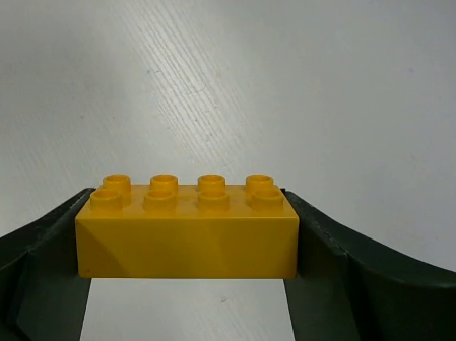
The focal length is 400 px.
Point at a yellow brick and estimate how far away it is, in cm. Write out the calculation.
Location: (164, 227)
Edge pixels: (76, 226), (298, 226)
Size in pixels = 298 − 76 = 222 px
Real size ≈ 6.3 cm
Depth = focal length × real size ÷ size in pixels = 400 × 6.3 ÷ 222 = 11.4 cm
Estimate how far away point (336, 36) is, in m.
0.37
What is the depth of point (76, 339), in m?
0.12
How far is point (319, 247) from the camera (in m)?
0.10
